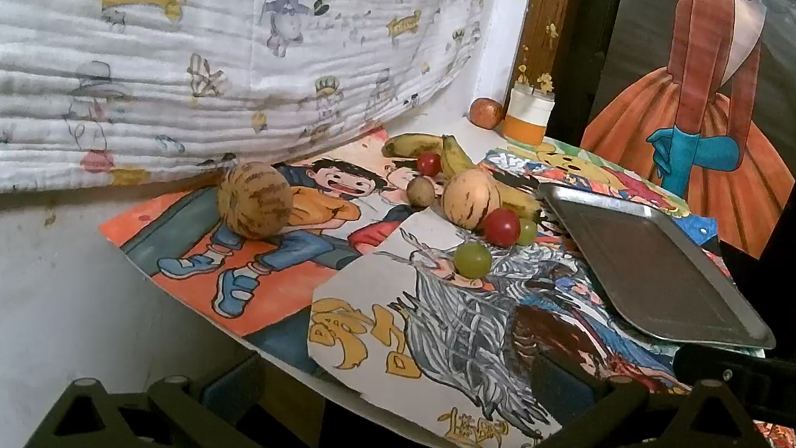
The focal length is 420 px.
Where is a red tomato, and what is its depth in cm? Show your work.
Position in the image: (501, 225)
Edge pixels: (483, 222), (520, 231)
Span in pixels = √((520 − 483)² + (231 − 222)²) = 38 px
True span ≈ 3.1 cm
Depth = focal length × true span ÷ span in pixels = 420 × 3.1 ÷ 38 = 34.3 cm
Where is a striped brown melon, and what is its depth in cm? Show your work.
Position in the image: (254, 197)
Edge pixels: (254, 162), (254, 238)
Span in pixels = 238 − 162 = 76 px
True span ≈ 4.9 cm
Depth = focal length × true span ÷ span in pixels = 420 × 4.9 ÷ 76 = 27.1 cm
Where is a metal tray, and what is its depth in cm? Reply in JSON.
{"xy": [657, 279], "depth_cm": 35.6}
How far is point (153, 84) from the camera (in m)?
0.209
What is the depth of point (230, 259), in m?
0.247
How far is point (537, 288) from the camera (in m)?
0.289
